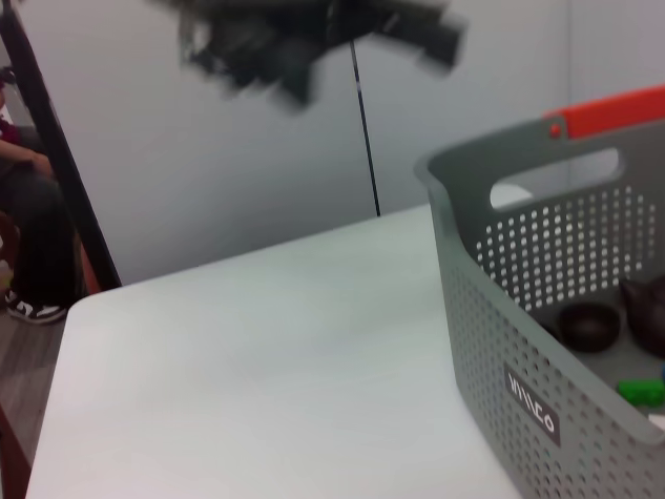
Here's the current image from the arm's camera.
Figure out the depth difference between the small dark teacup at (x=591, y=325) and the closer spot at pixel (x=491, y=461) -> 8.6 centimetres
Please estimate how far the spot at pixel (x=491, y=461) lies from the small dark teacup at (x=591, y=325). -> 16.1 centimetres
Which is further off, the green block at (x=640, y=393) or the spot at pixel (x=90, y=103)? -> The spot at pixel (x=90, y=103)
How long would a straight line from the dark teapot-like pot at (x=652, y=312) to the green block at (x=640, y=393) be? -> 6.6 centimetres
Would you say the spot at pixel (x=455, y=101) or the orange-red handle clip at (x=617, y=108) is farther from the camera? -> The spot at pixel (x=455, y=101)
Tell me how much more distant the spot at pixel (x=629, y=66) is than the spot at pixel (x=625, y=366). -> 20.6 centimetres
